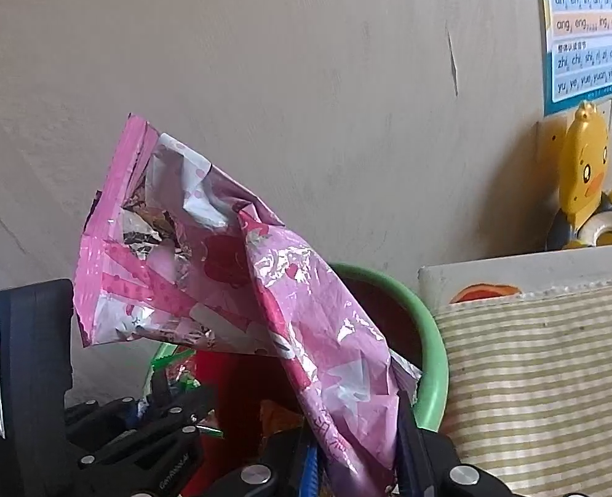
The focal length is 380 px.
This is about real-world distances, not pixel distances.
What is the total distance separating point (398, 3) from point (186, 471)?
48.3 cm

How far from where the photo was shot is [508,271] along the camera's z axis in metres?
0.288

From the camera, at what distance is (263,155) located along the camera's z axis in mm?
442

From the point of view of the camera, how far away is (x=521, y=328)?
0.245 m

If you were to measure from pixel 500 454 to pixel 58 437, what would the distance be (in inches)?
9.05

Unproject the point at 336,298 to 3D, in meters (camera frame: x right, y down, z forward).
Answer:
(0.008, 0.014, 0.104)

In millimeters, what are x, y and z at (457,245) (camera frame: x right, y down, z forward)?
(274, -11, 655)

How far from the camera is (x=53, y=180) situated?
353mm

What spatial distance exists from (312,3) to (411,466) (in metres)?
0.424

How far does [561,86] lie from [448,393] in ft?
1.983

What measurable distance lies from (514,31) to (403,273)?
45.1 centimetres

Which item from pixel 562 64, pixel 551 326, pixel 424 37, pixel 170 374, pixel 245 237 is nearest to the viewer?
pixel 245 237

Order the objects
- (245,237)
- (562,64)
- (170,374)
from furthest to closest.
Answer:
(562,64) > (170,374) > (245,237)

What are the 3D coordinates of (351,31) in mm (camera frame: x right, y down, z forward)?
(43, -253, 383)

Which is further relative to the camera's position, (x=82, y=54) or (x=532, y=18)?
(x=532, y=18)

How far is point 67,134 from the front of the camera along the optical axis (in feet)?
1.099

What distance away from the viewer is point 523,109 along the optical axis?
0.526m

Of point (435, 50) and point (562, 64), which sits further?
point (562, 64)

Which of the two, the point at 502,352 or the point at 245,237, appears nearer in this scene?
the point at 245,237

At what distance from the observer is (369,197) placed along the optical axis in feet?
1.739

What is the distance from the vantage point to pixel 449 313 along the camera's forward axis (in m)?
0.275

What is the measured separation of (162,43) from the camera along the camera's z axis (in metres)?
0.325

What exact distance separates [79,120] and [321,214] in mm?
335
